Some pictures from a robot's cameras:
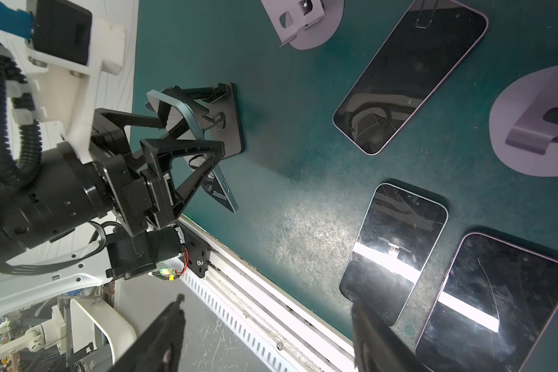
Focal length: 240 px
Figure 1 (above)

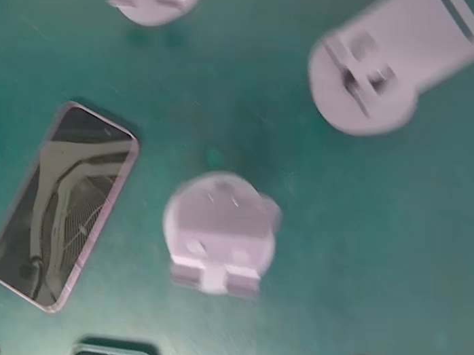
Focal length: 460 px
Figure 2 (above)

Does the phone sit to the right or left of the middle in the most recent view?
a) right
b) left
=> b
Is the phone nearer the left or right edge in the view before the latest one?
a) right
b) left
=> a
